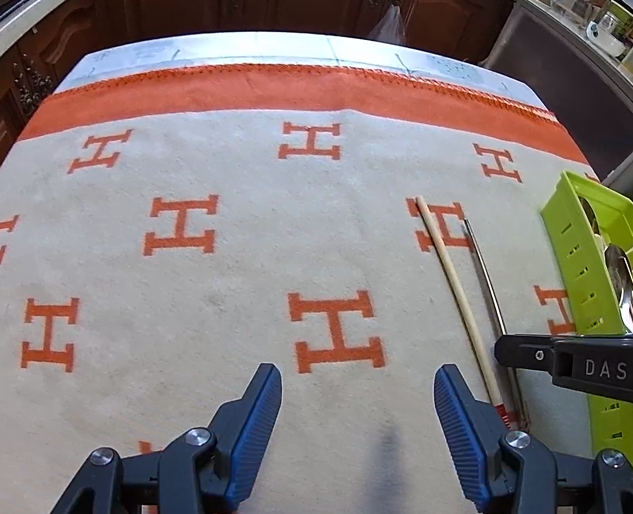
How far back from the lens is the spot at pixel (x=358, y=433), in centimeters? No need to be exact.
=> The camera is 15 centimeters from the spot at pixel (x=358, y=433).
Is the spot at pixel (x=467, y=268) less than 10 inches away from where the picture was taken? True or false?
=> true
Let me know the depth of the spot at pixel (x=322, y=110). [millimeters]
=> About 277 millimeters from the camera.
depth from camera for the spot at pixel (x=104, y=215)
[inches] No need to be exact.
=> 8 inches or so.
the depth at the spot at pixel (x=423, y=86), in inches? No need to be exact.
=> Roughly 13 inches from the viewpoint.
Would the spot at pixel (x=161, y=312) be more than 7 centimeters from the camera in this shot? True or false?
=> true
